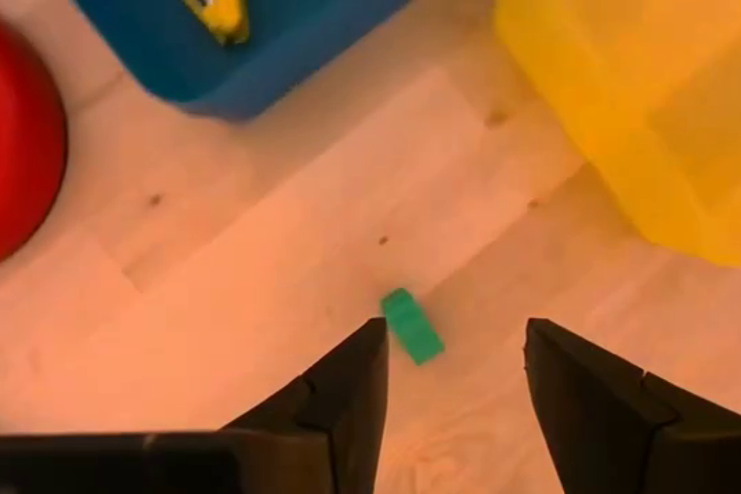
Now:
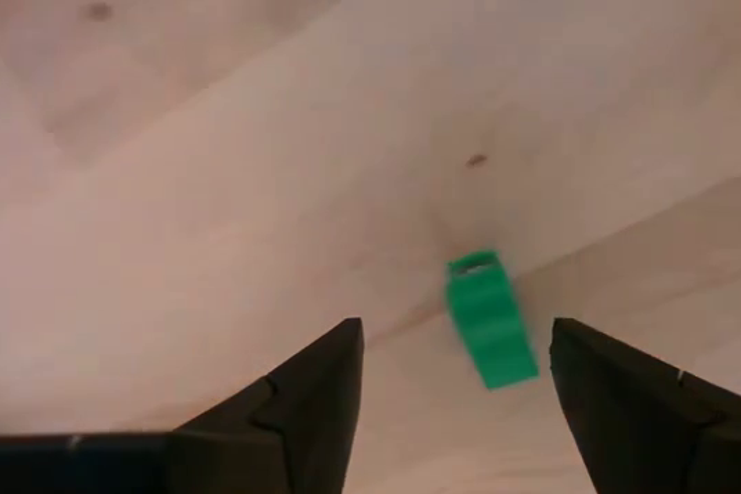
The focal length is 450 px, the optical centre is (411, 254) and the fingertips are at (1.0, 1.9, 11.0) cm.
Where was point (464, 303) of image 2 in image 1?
[391, 314]
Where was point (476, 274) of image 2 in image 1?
[395, 300]
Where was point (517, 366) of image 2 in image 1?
[432, 347]
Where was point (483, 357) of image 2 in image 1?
[410, 345]
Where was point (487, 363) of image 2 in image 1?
[413, 348]
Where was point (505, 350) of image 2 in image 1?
[422, 339]
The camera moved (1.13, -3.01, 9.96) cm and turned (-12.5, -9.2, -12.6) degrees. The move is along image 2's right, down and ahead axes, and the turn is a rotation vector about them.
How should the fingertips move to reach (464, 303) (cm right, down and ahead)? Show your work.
Match in image 1: (391, 314)
Lens distortion: small
Corrected for the turn = (391, 314) rotated by (12.5, 9.2, 12.6) degrees = (461, 218)
Shift in y = 218 - 303 = -85 px
Pixels from centre = 218 - 254 = -36 px
Depth = (focal length × move down - pixels from centre × move ahead) / shift = (450 × (-3.01) - (-36) × 9.96) / (-85) = (-1354.5 - (-358.56)) / (-85) = -995.94 / (-85) = 11.7 cm
Right of the camera = (x - centre x) × depth / focal length = (464 - 411) × 11.7 / 450 = 1.4 cm
Down from the camera = (y - centre y) × depth / focal length = (303 - 254) × 11.7 / 450 = 1.3 cm
From the fingertips = (right, down, depth) - fingertips = (1.4, 1.3, 11.7) - (1.0, 1.9, 11.0) = (0.4, -0.6, 0.7) cm
Is that point where the fingertips would close? maybe
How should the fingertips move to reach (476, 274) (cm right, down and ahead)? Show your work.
Match in image 1: (395, 300)
Lens distortion: small
Corrected for the turn = (395, 300) rotated by (12.5, 9.2, 12.6) degrees = (468, 205)
Shift in y = 205 - 274 = -69 px
Pixels from centre = 205 - 254 = -49 px
Depth = (focal length × move down - pixels from centre × move ahead) / shift = (450 × (-3.01) - (-49) × 9.96) / (-69) = (-1354.5 - (-488.04)) / (-69) = -866.46 / (-69) = 12.6 cm
Right of the camera = (x - centre x) × depth / focal length = (476 - 411) × 12.6 / 450 = 1.8 cm
Down from the camera = (y - centre y) × depth / focal length = (274 - 254) × 12.6 / 450 = 0.6 cm
From the fingertips = (right, down, depth) - fingertips = (1.8, 0.6, 12.6) - (1.0, 1.9, 11.0) = (0.8, -1.3, 1.6) cm
Is that point where the fingertips would close? no
